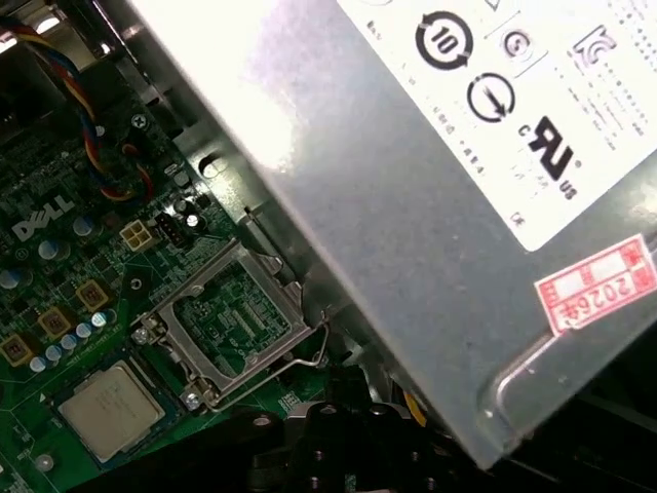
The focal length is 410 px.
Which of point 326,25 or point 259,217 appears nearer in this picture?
point 326,25

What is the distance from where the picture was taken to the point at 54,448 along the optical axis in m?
0.171

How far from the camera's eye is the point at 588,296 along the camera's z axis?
0.153 feet

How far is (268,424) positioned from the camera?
105 millimetres

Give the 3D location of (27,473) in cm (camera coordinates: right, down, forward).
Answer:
(-12.6, 9.2, 16.9)

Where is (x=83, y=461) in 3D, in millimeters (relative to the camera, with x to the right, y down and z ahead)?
(-104, 89, 172)

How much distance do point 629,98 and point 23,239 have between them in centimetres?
20.7

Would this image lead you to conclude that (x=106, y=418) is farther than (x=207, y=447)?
Yes

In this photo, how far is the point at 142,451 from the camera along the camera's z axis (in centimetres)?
17.2

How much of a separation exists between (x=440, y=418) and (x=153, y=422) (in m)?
0.161

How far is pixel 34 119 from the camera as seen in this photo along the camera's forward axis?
14.8 cm

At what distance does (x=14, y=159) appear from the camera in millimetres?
172

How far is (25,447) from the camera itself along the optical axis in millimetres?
169

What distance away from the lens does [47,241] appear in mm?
165

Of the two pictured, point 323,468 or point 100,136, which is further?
point 100,136

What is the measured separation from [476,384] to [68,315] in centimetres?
17.5

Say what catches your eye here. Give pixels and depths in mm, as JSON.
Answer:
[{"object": "cpu", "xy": [108, 412], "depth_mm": 169}, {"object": "grey power supply box", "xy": [431, 185], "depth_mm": 45}]

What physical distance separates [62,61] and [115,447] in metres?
0.148
